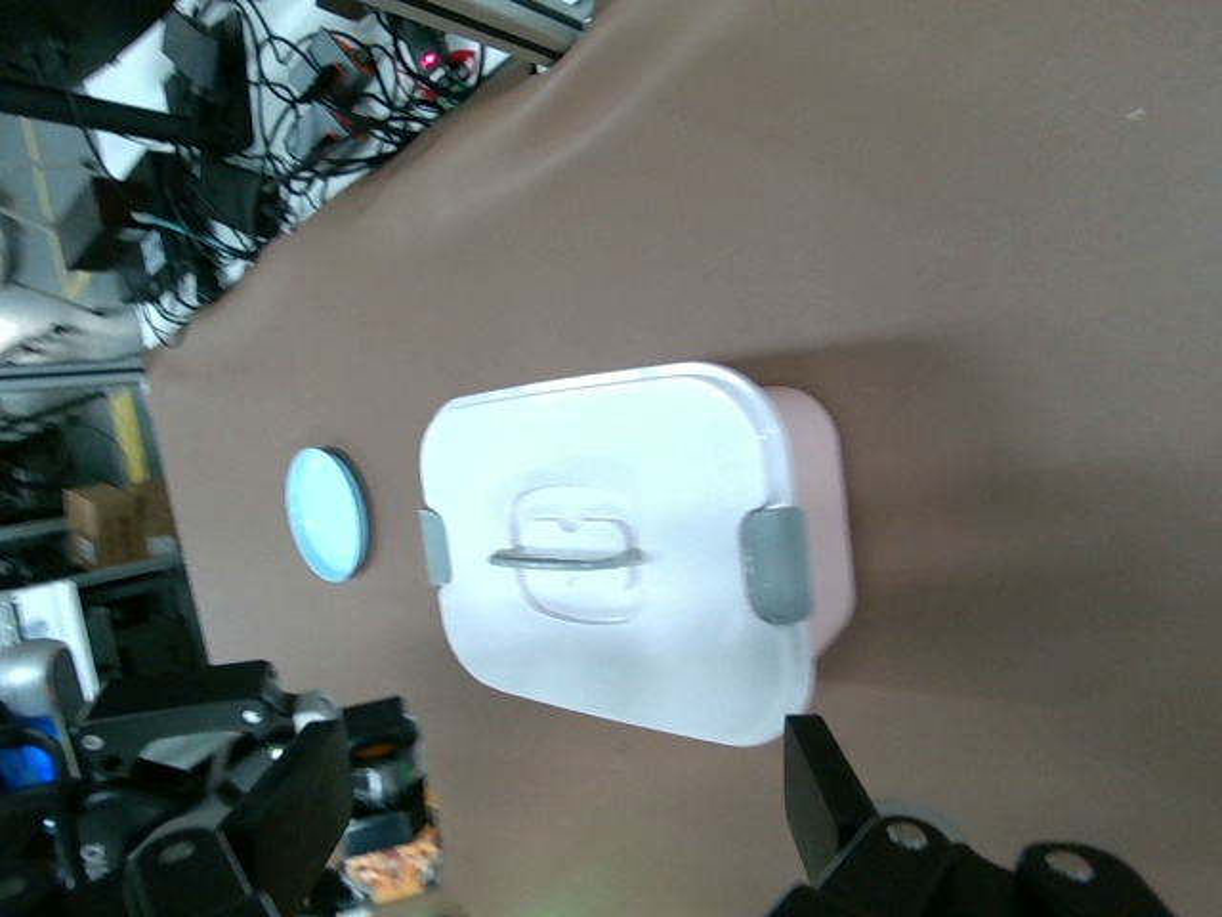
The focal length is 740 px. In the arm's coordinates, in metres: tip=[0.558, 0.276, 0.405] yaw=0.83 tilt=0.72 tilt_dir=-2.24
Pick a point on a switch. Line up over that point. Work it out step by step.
Switch: at (388, 864)
Going straight down, the gripper lands at: (1013, 469)
Error right in the image ≈ -0.136 m
Error up in the image ≈ -0.122 m
Image right, in the arm's axes = (cos(yaw), sin(yaw)) = (cos(0.83), sin(0.83)) = (0.675, 0.738)
Image up, in the arm's axes = (-sin(yaw), cos(yaw)) = (-0.738, 0.675)
Move = error right × image right + error up × image up = -0.136 × (0.675, 0.738) + (-0.122) × (-0.738, 0.675) = (-0.002, -0.183) m
New position = tip + move = (0.558, 0.276) + (-0.002, -0.183) = (0.556, 0.093) m
Length of the move = √((-0.002)² + (-0.183)²) = 0.183 m
Lined up before the move (within 0.02 m)? 0.183 ≥ 0.02, so no
